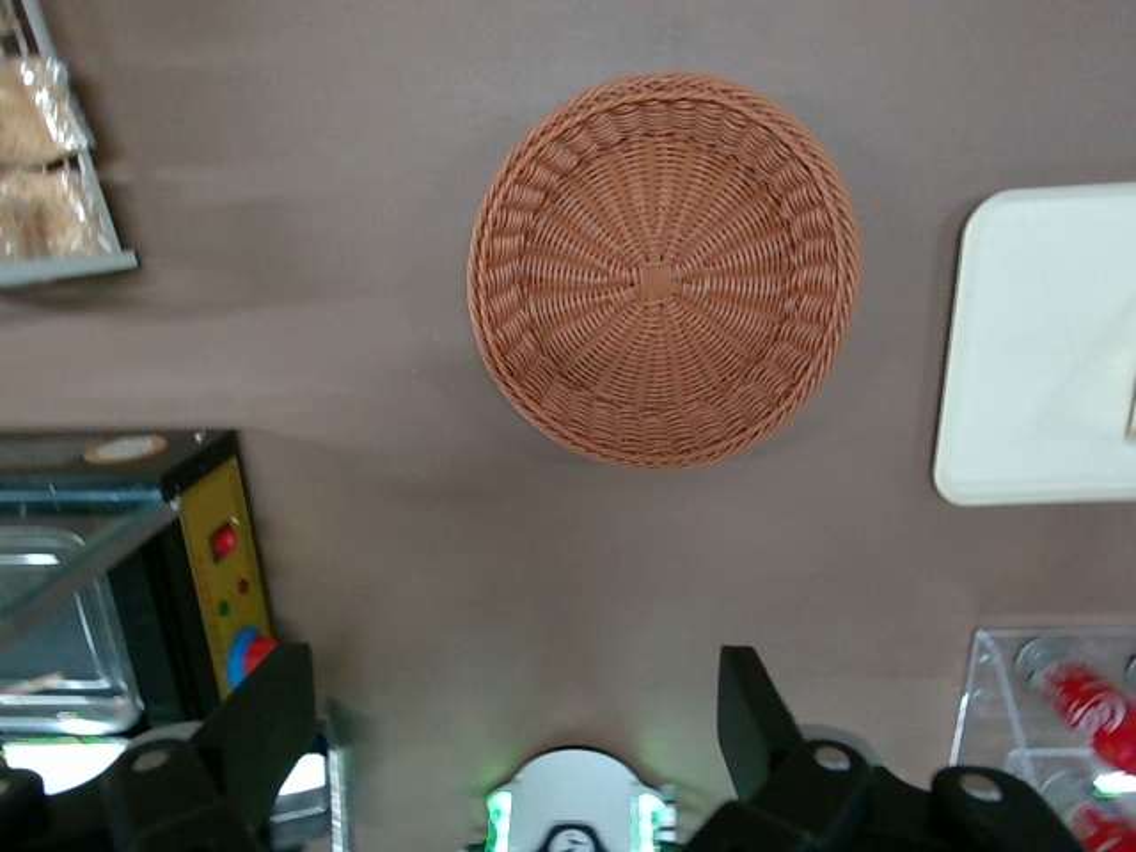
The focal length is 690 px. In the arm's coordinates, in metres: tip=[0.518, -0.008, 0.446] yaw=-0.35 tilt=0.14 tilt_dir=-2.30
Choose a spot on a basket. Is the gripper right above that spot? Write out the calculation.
Basket: at (664, 270)
Where the gripper would land: (582, 344)
Error right in the image ≈ 0.066 m
Error up in the image ≈ 0.060 m
Image right, in the arm's axes = (cos(yaw), sin(yaw)) = (cos(-0.35), sin(-0.35)) = (0.939, -0.343)
Image up, in the arm's axes = (-sin(yaw), cos(yaw)) = (0.343, 0.939)
Move = error right × image right + error up × image up = 0.066 × (0.939, -0.343) + 0.060 × (0.343, 0.939) = (0.083, 0.034) m
Target = tip + move = (0.518, -0.008) + (0.083, 0.034) = (0.601, 0.026) m
Length of the move = √(0.083² + 0.034²) = 0.090 m
Lined up (within 0.02 m)? 0.090 ≥ 0.02, so no
